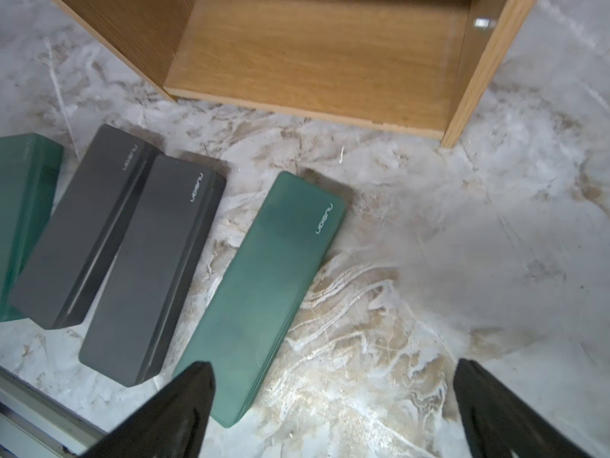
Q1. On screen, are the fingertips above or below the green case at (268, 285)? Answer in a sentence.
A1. The fingertips appear below the green case at (268, 285) in the image.

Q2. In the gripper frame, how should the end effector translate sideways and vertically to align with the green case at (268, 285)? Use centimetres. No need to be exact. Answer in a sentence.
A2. It's 6 centimetres left and 5 centimetres down in the gripper's frame.

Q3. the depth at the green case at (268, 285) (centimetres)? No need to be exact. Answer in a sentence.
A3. The distance between the lens and the green case at (268, 285) is 22 centimetres.

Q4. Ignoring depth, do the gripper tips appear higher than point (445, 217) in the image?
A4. No.

